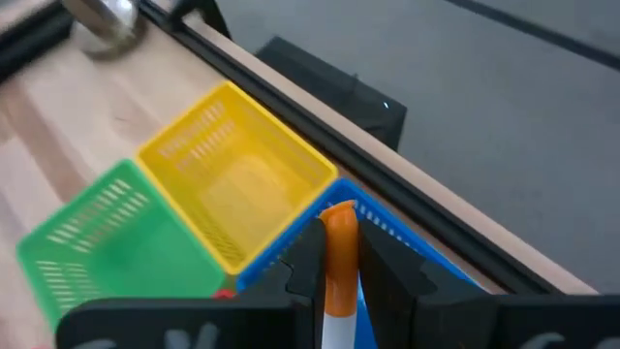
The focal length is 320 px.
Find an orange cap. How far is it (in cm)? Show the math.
Location: (339, 218)
Opposite edges: (338, 204), (344, 316)
Span in the image = √((344 - 338)² + (316 - 204)²) = 112 px
Actual span ≈ 3.7 cm
Depth = focal length · actual span / span in the image = 320 · 3.7 / 112 = 10.6 cm
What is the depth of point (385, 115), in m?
0.743
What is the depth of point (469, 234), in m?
0.251
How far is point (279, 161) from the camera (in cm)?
31.4
